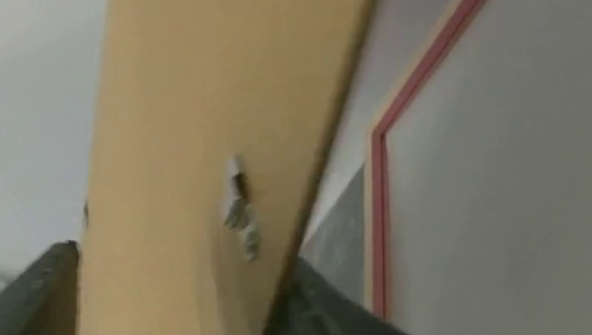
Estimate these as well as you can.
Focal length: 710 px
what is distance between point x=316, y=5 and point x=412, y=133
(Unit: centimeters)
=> Looks like 42.4 cm.
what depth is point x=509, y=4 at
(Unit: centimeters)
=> Point x=509, y=4 sits about 43.3 cm away.
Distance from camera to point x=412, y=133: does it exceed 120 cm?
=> No.
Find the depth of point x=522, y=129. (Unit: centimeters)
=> Roughly 38.8 cm from the viewpoint.
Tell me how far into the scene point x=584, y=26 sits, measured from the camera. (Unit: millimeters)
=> Looks like 355 mm.
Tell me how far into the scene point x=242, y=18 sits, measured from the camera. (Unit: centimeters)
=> 14.0 cm, roughly.
